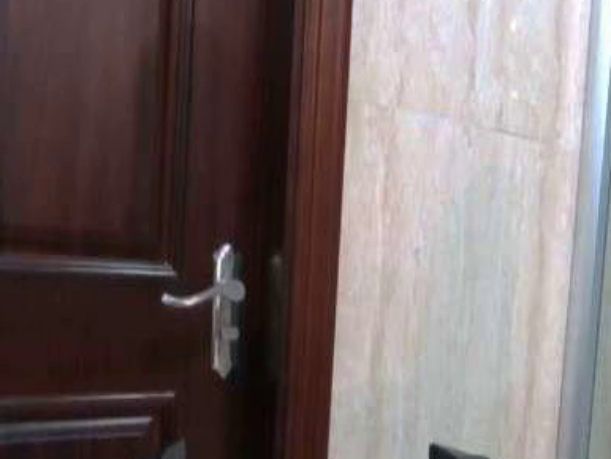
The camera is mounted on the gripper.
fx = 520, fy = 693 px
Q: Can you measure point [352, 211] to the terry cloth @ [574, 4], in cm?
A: No terry cloth in view, so I can't say.
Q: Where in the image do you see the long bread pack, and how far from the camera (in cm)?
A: I can't answer that: there isn't a long bread pack in the photo.
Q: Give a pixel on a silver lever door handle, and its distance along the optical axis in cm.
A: [219, 301], 73.7 cm
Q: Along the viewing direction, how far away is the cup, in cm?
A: The camera can't see the cup from here.
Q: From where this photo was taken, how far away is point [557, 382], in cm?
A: The distance between the camera and point [557, 382] comes out to 92.9 cm.
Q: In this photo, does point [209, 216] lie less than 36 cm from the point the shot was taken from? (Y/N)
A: N.
